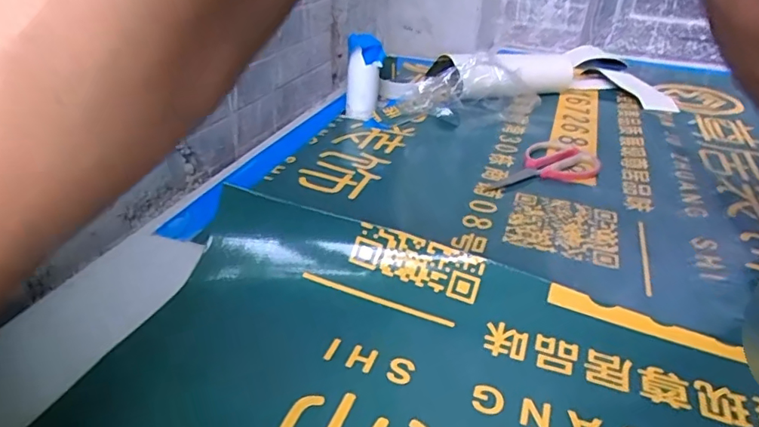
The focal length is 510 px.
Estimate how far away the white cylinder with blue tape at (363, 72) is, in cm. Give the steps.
Edges: (367, 33), (364, 120)
Real size ≈ 13.7 cm
Size in the image = √((367 − 364)² + (120 − 33)²) = 87 px
Depth = focal length × real size ÷ size in the image = 510 × 13.7 ÷ 87 = 80.3 cm
